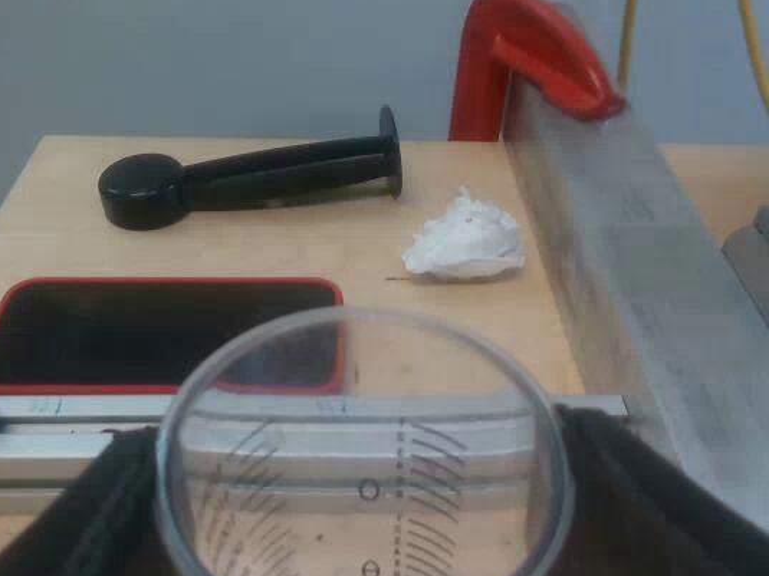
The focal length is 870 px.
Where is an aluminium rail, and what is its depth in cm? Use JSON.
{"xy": [36, 428], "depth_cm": 29.8}
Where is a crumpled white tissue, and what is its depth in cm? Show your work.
Pixel: (467, 237)
Endpoints: (414, 234), (521, 234)
Size in pixels = 521 - 414 = 107 px
True size ≈ 4.8 cm
Depth = focal length * true size / size in pixels = 870 * 4.8 / 107 = 39.0 cm
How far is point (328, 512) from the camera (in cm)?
15.0
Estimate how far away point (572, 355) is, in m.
0.365
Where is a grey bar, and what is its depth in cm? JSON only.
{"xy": [640, 256], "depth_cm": 33.9}
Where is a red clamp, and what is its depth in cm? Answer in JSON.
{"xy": [518, 53], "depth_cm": 46.2}
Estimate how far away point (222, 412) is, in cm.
13.3
